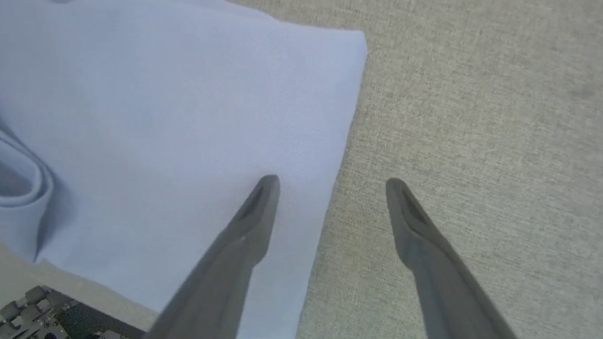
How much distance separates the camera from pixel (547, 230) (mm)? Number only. 125
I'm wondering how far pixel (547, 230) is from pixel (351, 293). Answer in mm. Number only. 104
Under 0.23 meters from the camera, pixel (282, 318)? yes
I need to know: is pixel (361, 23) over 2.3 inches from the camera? yes
